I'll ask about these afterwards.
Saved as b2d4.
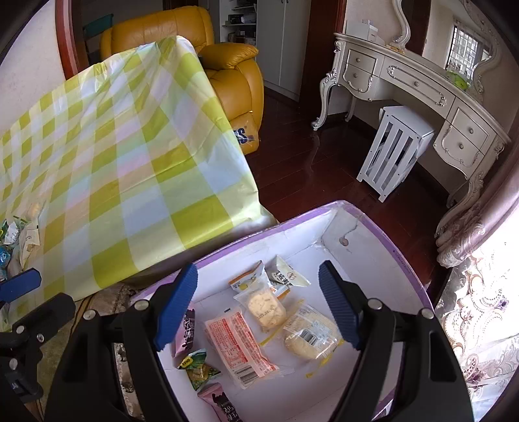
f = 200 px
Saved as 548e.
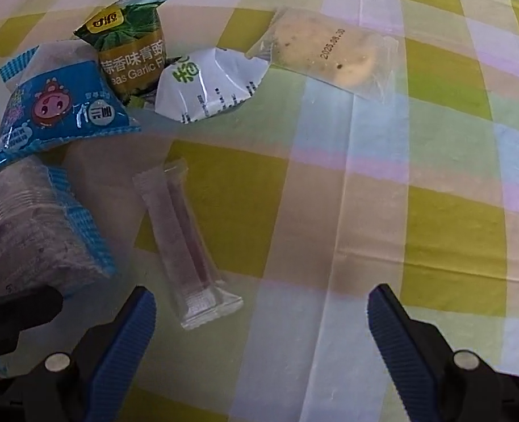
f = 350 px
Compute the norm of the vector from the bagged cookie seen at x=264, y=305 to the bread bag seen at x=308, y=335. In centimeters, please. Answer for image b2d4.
Going straight from the bagged cookie seen at x=264, y=305 to the bread bag seen at x=308, y=335 covers 7.0 centimeters.
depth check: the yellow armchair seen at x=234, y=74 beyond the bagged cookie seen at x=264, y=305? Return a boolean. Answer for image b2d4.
true
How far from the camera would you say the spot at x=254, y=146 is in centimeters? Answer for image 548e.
From the lens, the spot at x=254, y=146 is about 15.9 centimeters away.
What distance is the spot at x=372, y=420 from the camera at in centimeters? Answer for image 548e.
The estimated depth of the spot at x=372, y=420 from the camera is 11.2 centimeters.
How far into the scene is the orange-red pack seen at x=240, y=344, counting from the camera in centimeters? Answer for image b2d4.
As far as I can tell, the orange-red pack seen at x=240, y=344 is 20.1 centimeters from the camera.
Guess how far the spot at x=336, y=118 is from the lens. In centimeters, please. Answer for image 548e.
The z-distance from the camera to the spot at x=336, y=118 is 16.5 centimeters.
